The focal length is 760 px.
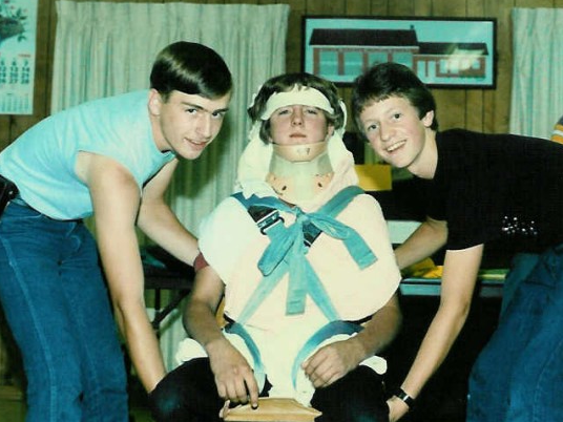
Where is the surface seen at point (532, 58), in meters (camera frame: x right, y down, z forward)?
(1.59, -0.97, 4.89)

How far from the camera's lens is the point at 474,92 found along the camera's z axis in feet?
16.3

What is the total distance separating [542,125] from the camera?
4838mm

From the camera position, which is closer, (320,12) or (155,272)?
(155,272)

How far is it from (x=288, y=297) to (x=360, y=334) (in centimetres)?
22

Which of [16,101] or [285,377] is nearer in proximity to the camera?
[285,377]

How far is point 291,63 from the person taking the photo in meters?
5.01

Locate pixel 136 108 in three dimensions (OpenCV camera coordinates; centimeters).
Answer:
(-40, -28, 209)

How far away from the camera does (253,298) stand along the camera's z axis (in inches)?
81.2

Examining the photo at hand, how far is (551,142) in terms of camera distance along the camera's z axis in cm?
208

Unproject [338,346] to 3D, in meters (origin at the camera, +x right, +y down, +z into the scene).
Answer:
(0.14, 0.34, 1.89)

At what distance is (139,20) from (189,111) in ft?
10.2

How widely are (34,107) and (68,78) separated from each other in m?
0.32

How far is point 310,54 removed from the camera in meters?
4.90

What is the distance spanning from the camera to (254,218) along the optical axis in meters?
2.12

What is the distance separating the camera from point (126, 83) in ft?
16.1

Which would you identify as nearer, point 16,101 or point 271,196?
point 271,196

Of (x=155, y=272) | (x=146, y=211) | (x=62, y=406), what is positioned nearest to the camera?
(x=62, y=406)

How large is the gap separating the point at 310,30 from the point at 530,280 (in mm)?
3103

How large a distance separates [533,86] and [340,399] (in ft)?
11.8

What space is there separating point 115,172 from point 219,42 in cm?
313

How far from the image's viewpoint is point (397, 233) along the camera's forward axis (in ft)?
12.4

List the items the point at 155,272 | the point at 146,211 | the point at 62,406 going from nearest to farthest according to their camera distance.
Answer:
the point at 62,406
the point at 146,211
the point at 155,272
